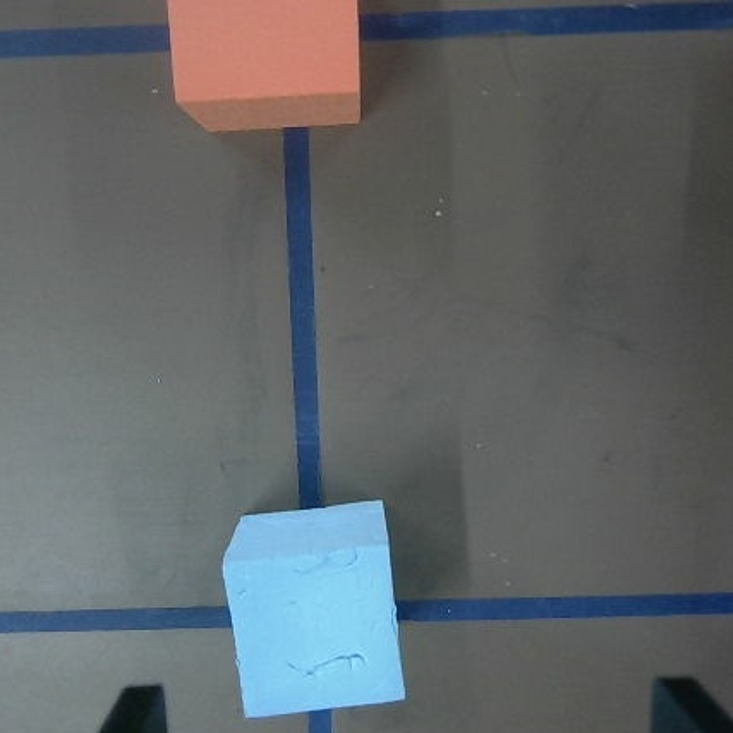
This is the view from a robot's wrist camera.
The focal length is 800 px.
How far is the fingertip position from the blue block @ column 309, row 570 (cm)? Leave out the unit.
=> 12.4
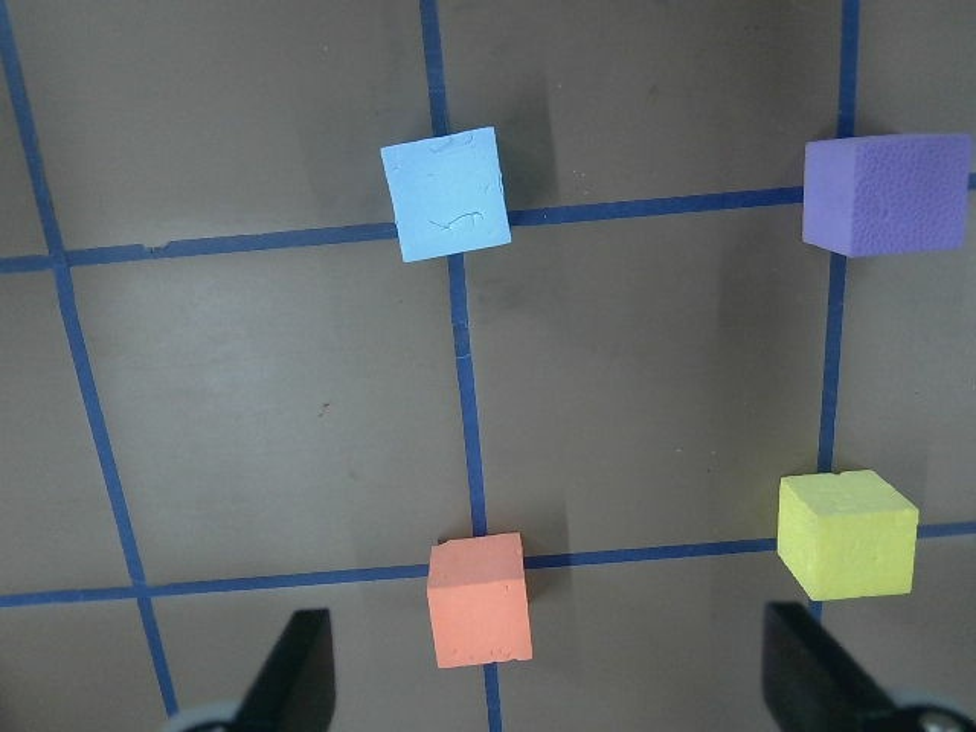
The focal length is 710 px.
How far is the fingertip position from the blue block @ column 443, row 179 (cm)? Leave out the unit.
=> 26.0
